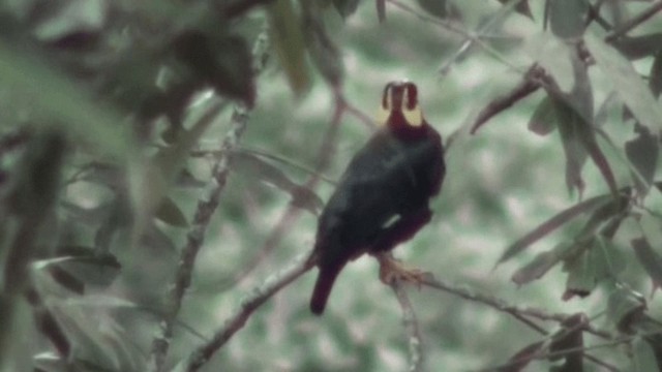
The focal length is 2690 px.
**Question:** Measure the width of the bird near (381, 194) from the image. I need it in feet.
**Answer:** 0.4 ft.

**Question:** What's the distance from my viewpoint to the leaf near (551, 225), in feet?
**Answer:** 7.6 ft.

